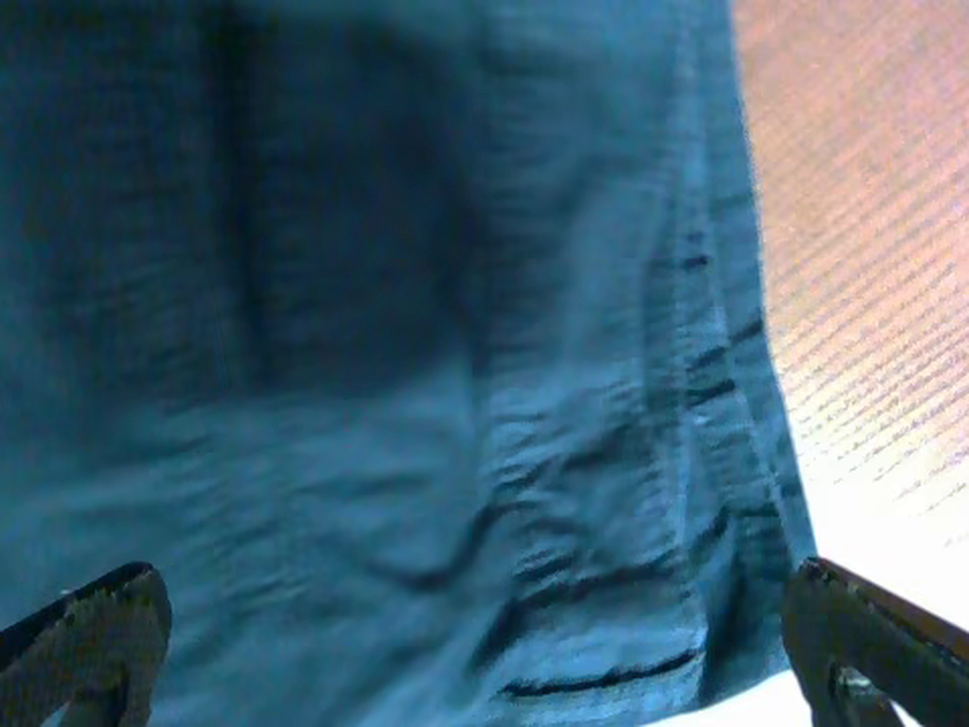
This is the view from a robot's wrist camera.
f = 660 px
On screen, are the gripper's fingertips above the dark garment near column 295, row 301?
no

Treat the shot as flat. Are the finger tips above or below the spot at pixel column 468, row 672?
above

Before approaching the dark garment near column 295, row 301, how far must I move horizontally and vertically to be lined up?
left: 4.6 cm and up: 1.2 cm

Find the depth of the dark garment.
around 16.9 cm

